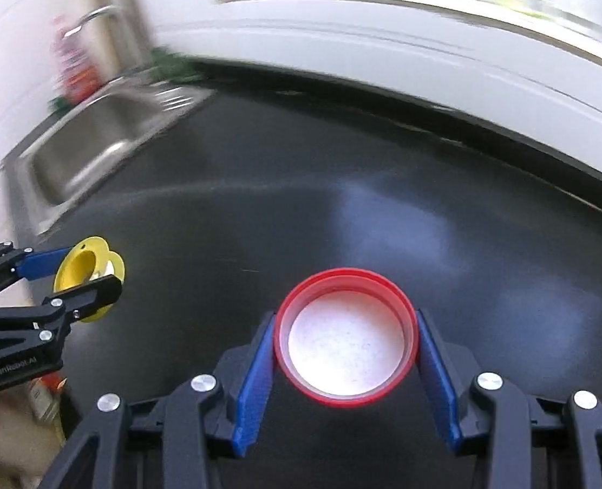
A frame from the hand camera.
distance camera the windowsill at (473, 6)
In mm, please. approx. 274 mm
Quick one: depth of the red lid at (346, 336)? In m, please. approx. 0.108 m
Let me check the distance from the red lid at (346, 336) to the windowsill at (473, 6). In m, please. approx. 0.395 m
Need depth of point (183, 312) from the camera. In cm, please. approx. 29.5 cm
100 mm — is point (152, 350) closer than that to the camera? no
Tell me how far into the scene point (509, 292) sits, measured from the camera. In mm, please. approx. 249 mm
